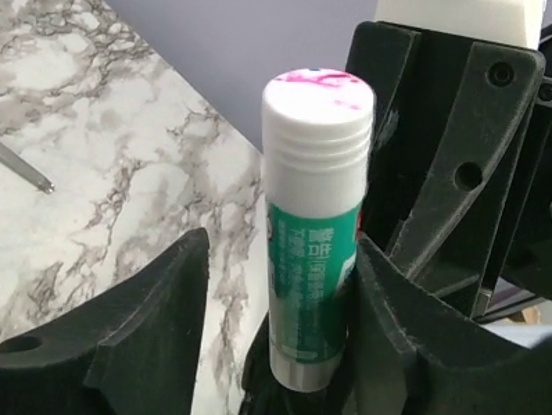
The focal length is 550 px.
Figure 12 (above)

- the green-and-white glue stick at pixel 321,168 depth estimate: 0.097 m
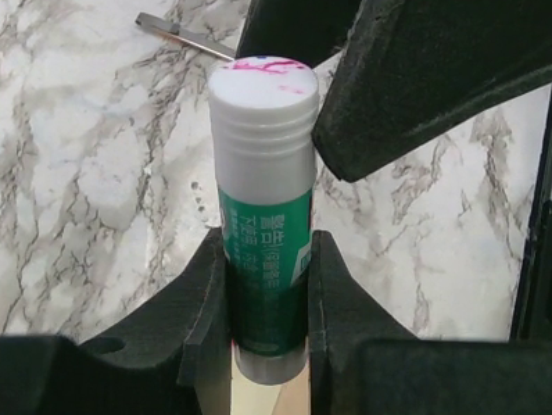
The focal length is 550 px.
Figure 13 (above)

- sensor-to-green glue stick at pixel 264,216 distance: 0.103 m
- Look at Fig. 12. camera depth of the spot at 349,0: 0.580 m
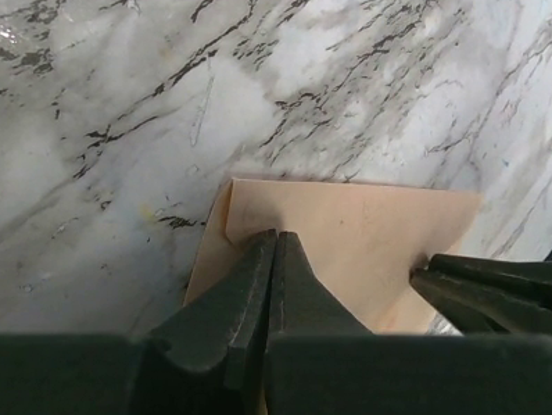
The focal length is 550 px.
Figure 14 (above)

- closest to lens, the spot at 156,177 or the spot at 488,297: The spot at 156,177
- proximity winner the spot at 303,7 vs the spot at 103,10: The spot at 103,10
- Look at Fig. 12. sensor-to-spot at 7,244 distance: 0.425 m
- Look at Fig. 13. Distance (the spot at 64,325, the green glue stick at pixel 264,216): 0.313 m
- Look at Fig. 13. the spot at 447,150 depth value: 0.478 m
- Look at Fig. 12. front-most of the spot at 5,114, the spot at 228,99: The spot at 5,114
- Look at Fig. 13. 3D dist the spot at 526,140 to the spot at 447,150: 0.086 m
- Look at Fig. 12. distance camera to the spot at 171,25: 0.651 m
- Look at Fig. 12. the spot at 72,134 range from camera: 0.511 m
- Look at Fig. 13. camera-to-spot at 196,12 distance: 0.479 m
